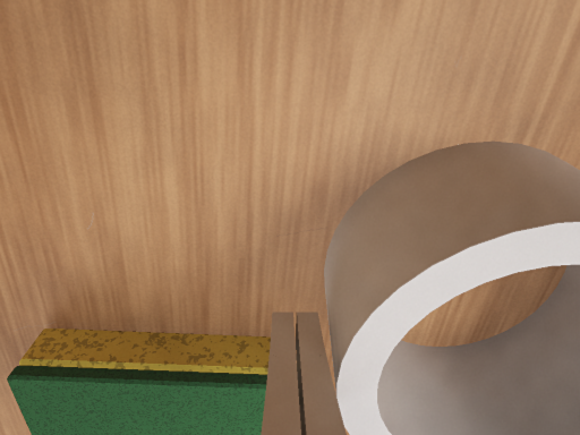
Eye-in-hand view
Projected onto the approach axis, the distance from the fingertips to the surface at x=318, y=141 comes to 0.024m.
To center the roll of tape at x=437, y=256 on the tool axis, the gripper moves 0.029m to the right and 0.041m up.
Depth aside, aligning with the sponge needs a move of 0.052m to the left and 0.027m down.
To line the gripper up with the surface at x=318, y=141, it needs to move 0.008m to the right.
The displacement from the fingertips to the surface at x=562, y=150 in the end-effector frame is 0.082m to the right, 0.048m up and 0.021m forward.
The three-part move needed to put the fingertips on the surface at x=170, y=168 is 0.038m to the left, 0.042m up and 0.026m forward.
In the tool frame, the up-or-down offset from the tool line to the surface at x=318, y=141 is 0.051m up.
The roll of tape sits 0.083m from the camera.
